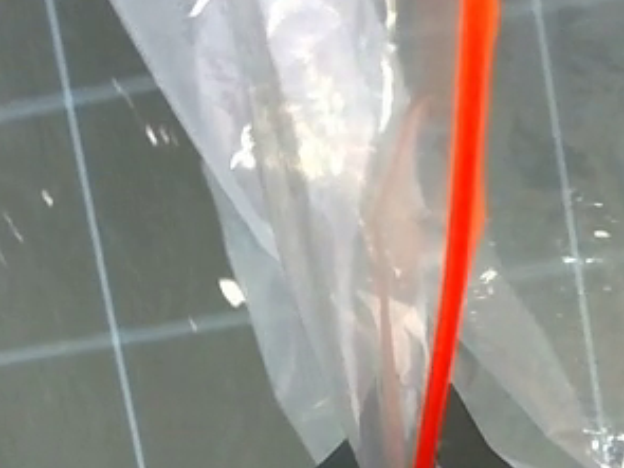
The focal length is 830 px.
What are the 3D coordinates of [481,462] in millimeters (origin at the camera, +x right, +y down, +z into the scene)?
(22, 30, 105)

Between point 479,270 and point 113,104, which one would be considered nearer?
point 479,270

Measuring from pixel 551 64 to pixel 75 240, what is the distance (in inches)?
8.92

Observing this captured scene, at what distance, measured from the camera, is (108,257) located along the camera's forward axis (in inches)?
15.39

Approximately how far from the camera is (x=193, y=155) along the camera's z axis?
37.8 cm

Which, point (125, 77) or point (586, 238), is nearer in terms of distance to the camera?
point (586, 238)

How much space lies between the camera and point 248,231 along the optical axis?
0.371 metres

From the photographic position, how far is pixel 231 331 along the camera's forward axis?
37.8cm

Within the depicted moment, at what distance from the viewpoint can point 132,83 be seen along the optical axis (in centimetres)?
38.5

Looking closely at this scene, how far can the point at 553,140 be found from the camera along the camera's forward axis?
0.355 meters

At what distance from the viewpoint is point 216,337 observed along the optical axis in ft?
1.247

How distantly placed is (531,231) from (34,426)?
24.6cm

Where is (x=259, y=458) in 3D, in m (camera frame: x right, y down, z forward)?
(-0.024, 0.102, 0.378)

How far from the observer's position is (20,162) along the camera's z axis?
0.399 metres

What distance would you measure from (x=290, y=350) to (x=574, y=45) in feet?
0.597

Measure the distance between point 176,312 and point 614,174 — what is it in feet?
0.667

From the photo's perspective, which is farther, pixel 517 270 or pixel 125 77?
pixel 125 77

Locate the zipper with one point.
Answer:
(466, 100)
